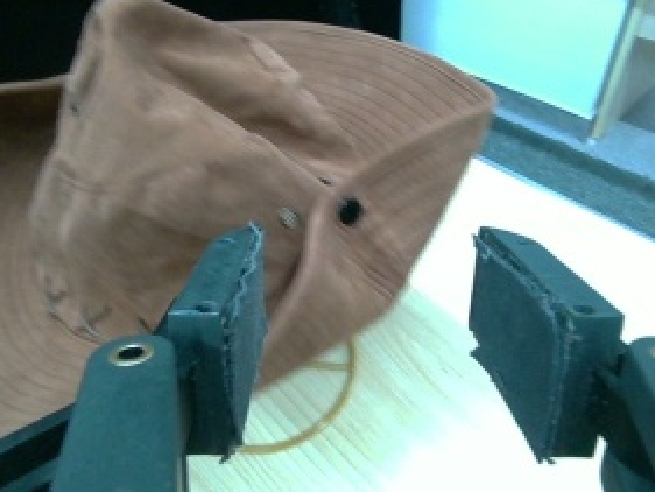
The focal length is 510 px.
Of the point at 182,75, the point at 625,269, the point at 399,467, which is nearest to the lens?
the point at 182,75

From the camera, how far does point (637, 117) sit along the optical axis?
1.56m

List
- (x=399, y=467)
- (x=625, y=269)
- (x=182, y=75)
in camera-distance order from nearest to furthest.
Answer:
(x=182, y=75), (x=399, y=467), (x=625, y=269)

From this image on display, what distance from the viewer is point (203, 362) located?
0.07m

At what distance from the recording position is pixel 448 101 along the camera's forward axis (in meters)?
0.32

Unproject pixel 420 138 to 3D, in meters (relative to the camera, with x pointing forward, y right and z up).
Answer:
(0.244, 0.045, 0.052)

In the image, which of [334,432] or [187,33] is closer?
[187,33]

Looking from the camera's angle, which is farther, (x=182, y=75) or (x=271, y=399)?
(x=271, y=399)

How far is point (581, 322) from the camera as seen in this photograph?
0.07m

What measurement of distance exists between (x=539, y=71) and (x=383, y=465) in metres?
1.41

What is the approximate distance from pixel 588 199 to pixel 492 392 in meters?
1.16

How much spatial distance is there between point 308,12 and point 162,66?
1.48 metres

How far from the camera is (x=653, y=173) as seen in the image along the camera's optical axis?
139.2cm

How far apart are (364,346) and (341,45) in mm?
249

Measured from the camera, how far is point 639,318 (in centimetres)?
43.7

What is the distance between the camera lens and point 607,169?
145.1cm

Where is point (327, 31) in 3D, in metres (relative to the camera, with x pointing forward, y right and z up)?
(0.375, 0.000, 0.161)

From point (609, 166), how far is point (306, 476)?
1.41 meters

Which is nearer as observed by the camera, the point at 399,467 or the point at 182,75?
the point at 182,75

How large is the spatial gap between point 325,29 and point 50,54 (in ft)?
3.39

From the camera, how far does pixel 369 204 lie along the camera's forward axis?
235mm

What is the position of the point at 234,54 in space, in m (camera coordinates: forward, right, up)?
(0.266, -0.050, 0.102)

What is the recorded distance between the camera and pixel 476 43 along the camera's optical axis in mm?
1519
